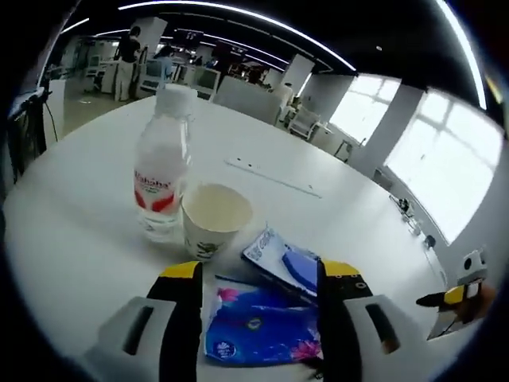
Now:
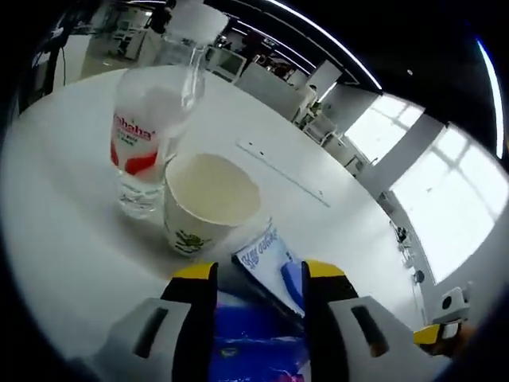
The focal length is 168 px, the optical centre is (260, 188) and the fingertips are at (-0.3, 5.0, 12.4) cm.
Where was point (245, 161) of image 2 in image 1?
[236, 176]
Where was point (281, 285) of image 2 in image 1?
[284, 269]
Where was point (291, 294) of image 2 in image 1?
[293, 275]
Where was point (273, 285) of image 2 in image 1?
[277, 270]
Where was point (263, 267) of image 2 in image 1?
[266, 258]
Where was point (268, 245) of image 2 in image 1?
[267, 241]
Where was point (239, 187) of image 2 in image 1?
[235, 203]
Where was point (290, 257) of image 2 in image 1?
[289, 247]
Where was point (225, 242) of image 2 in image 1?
[233, 244]
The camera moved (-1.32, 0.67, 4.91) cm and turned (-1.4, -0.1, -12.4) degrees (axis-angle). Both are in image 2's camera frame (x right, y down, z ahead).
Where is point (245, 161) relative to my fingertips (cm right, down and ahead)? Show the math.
In image 1: (236, 176)
Lens distortion: small
Without the rotation = (236, 176) rotated by (1.4, 0.1, 12.4) degrees = (240, 167)
Disparity in y = 167 - 161 = 6 px, too small to triangulate
Depth by eye ≈ 32.2 cm
Right of the camera = (x - centre x) · depth / focal length = (245 - 260) · 32.2 / 168 = -2.9 cm
Down from the camera = (y - centre y) · depth / focal length = (161 - 188) · 32.2 / 168 = -5.2 cm
Offset = (right, down, depth) - fingertips = (-2.9, -5.2, 32.2) - (-0.3, 5.0, 12.4) = (-2.6, -10.2, 19.8) cm
Between the fingers? no
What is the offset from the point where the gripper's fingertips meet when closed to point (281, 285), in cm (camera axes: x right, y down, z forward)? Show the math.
In image 1: (284, 269)
Lens distortion: too large to triangulate
Depth by eye ≈ 14.2 cm
Right of the camera ≈ 2.1 cm
Down from the camera ≈ 9.3 cm
Offset = (right, down, depth) - fingertips = (2.1, 9.3, 14.2) - (-0.3, 5.0, 12.4) = (2.4, 4.3, 1.8) cm
Between the fingers? no
